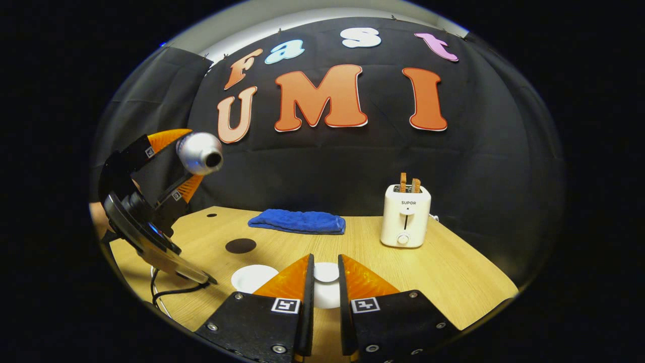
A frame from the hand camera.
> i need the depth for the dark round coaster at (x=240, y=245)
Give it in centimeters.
40.0 cm.
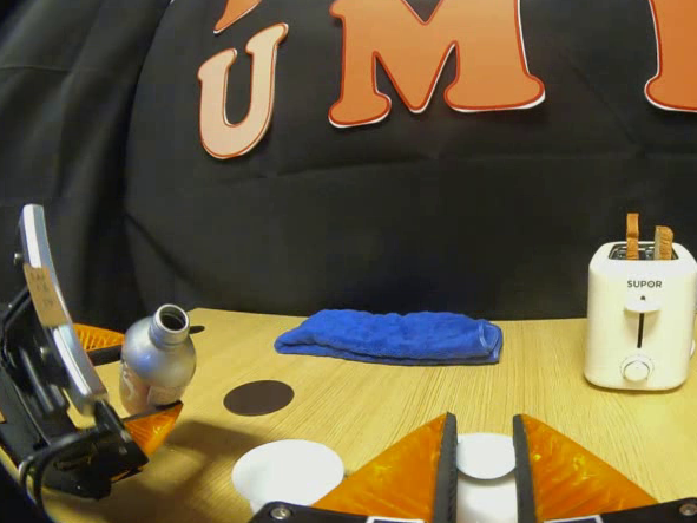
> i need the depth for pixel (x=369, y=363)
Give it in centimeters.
53.9 cm.
